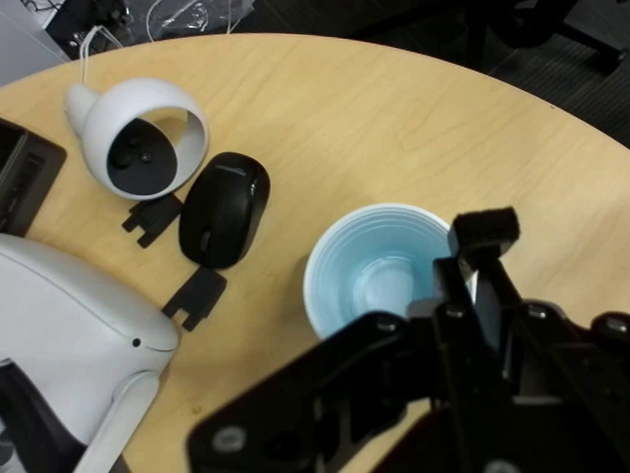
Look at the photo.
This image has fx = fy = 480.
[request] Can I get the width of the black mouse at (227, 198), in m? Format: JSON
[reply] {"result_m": 0.060}
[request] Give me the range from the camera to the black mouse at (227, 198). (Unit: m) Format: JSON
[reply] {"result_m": 0.377}
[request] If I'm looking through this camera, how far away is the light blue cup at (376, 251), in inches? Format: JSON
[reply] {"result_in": 14.2}
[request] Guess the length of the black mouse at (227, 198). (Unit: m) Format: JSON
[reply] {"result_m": 0.094}
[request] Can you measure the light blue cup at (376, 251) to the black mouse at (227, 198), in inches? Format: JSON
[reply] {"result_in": 4.9}
